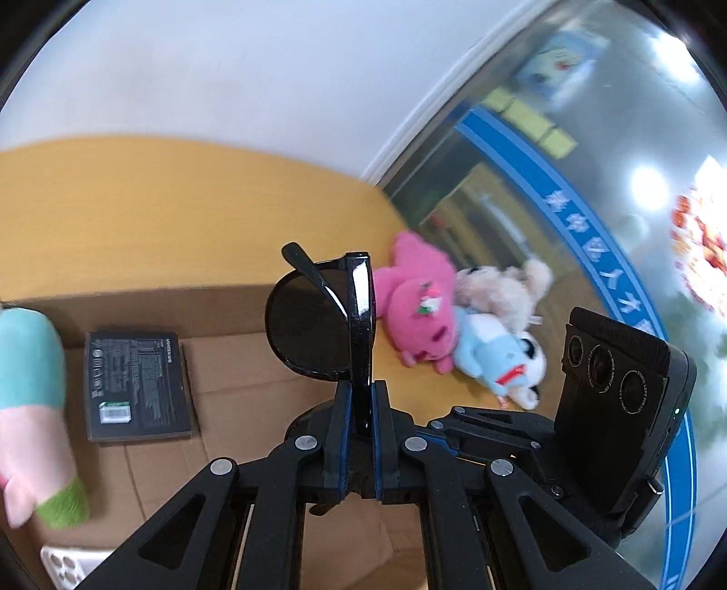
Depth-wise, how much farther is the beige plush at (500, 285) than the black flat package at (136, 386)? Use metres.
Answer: 0.317 m.
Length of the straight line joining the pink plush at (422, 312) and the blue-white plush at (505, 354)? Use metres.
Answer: 0.203 m.
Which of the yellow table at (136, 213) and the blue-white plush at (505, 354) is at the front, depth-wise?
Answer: The yellow table.
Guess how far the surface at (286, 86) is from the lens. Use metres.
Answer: 0.473 m.
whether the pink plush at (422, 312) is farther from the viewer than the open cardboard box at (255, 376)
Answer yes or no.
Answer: Yes.
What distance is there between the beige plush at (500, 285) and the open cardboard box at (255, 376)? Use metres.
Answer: 0.455 m.
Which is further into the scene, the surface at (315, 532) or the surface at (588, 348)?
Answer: The surface at (315, 532).
